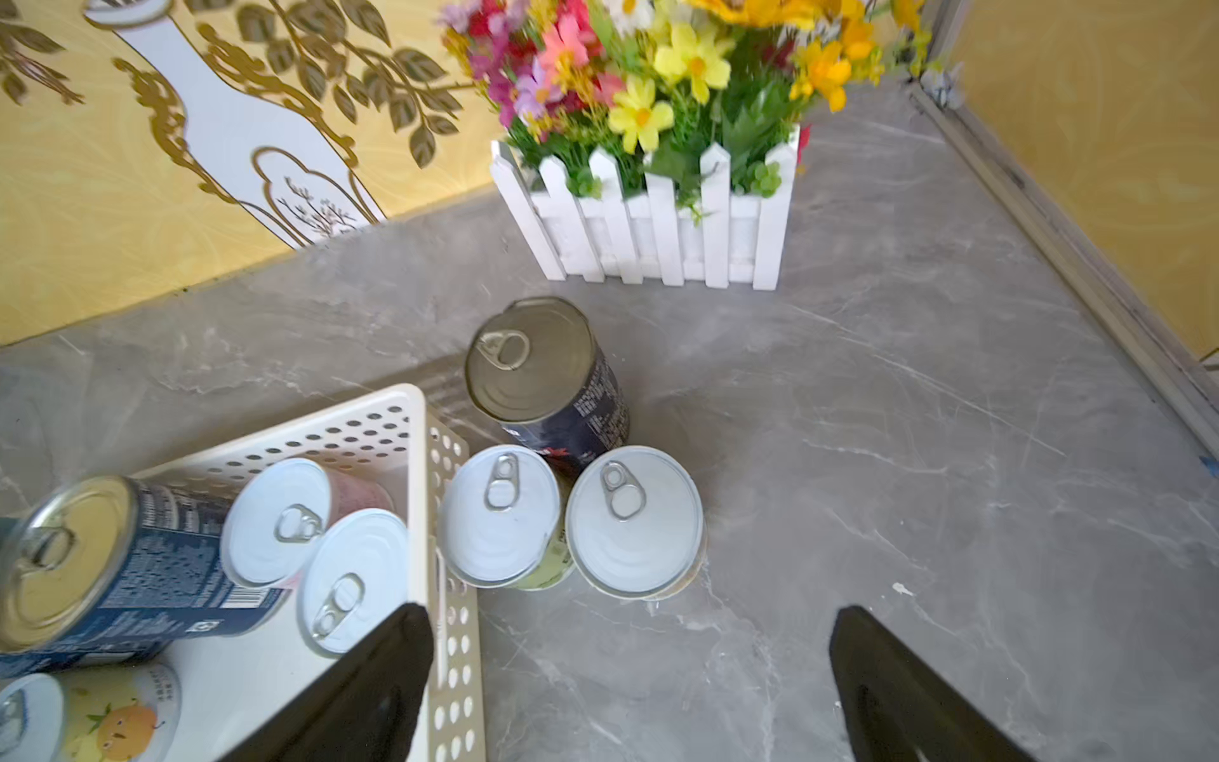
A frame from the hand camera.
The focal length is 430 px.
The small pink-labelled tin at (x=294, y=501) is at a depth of 27.7 cm.
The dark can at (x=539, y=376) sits 22.4 cm from the camera.
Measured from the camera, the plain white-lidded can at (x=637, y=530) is 22.9 cm away.
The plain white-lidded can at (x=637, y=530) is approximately 7.4 cm in width.
